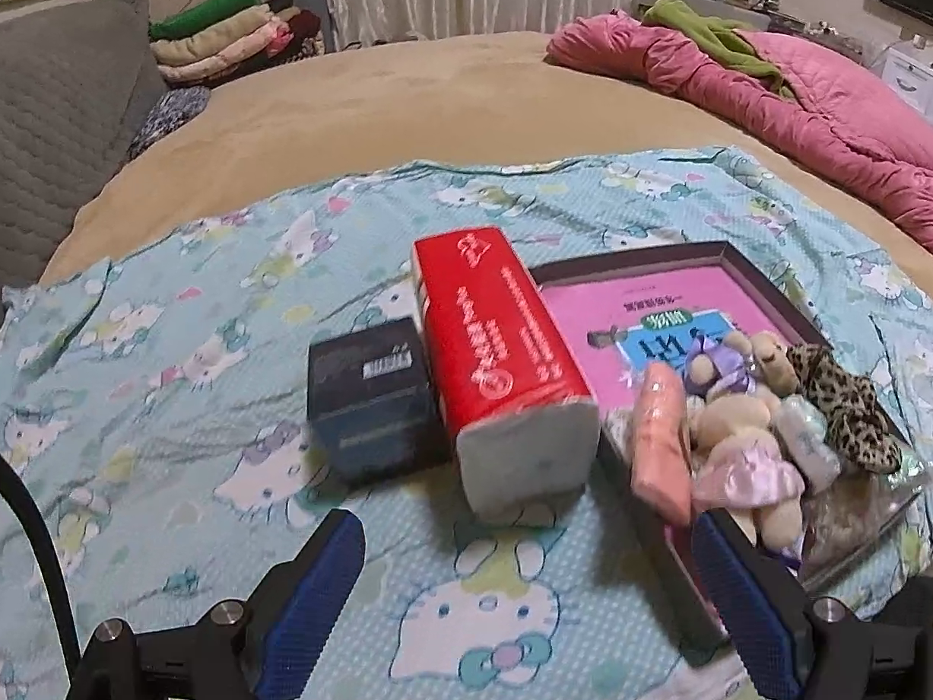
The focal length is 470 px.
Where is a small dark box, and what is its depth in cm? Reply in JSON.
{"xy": [369, 396], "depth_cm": 25.2}
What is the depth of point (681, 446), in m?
0.244
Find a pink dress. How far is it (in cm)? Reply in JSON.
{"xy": [746, 475], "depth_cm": 22.1}
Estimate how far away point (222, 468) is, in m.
0.279
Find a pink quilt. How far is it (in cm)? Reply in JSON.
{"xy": [841, 129], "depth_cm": 65.0}
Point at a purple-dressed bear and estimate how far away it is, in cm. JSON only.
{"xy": [723, 361], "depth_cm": 30.7}
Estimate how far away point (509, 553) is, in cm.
26.3
